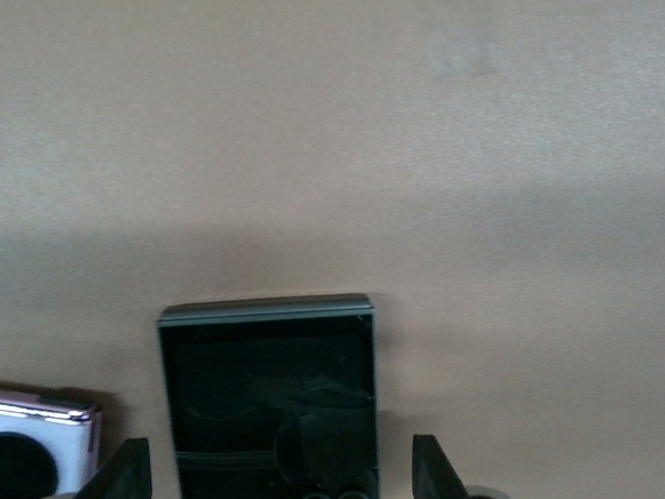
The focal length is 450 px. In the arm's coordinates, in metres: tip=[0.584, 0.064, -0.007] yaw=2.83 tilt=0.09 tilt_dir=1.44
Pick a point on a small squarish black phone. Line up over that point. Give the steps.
Small squarish black phone: at (270, 416)
Going straight down, the gripper lands at: (283, 445)
Gap right in the image: about -0.004 m
Gap up in the image: about 0.018 m
Image right, in the arm's axes = (cos(yaw), sin(yaw)) = (cos(2.83), sin(2.83)) = (-0.952, 0.307)
Image up, in the arm's axes = (-sin(yaw), cos(yaw)) = (-0.307, -0.952)
Move = gap right * image right + gap up * image up = -0.004 * (-0.952, 0.307) + 0.018 * (-0.307, -0.952) = (-0.002, -0.018) m
Goal = tip + move = (0.584, 0.064) + (-0.002, -0.018) = (0.582, 0.046) m
Length of the move = sqrt((-0.002)^2 + (-0.018)^2) = 0.018 m
Already lined up (within 0.02 m)? 0.018 < 0.02, so yes
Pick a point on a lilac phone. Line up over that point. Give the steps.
Lilac phone: at (10, 467)
Going straight down, the gripper lands at: (283, 445)
Gap right in the image: about -0.092 m
Gap up in the image: about 0.002 m
Image right, in the arm's axes = (cos(yaw), sin(yaw)) = (cos(2.83), sin(2.83)) = (-0.952, 0.307)
Image up, in the arm's axes = (-sin(yaw), cos(yaw)) = (-0.307, -0.952)
Move = gap right * image right + gap up * image up = -0.092 * (-0.952, 0.307) + 0.002 * (-0.307, -0.952) = (0.087, -0.030) m
Goal = tip + move = (0.584, 0.064) + (0.087, -0.030) = (0.671, 0.034) m
Length of the move = sqrt(0.087^2 + (-0.030)^2) = 0.092 m
Already lined up (within 0.02 m)? 0.092 >= 0.02, so no
